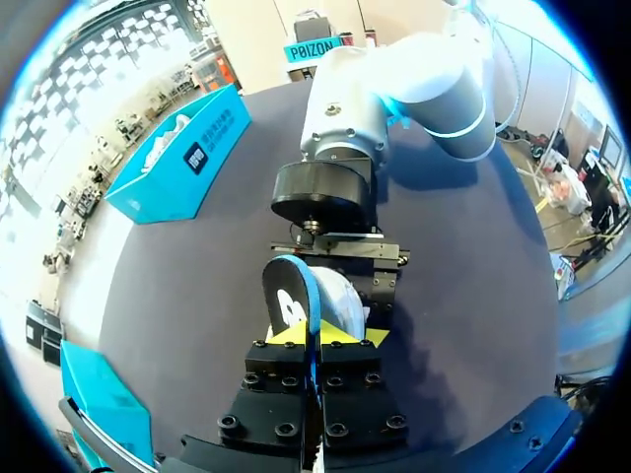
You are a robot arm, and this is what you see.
Q1. The insole @ x=288, y=295 closer than the surface at x=366, y=334? Yes or no?
A1. Yes

Q2. The white shoe @ x=344, y=301 closer than the surface at x=422, y=124? Yes or no?
A2. Yes

Q3. The surface at x=304, y=77 closer than the surface at x=421, y=202? Yes or no?
A3. No

Q4. The surface at x=195, y=266 closer than the surface at x=284, y=198? Yes or no?
A4. No

Q5. From this vantage point, how far off is the surface at x=317, y=174 in millimeters? Answer in a sentence.
A5. Its depth is about 124 mm.

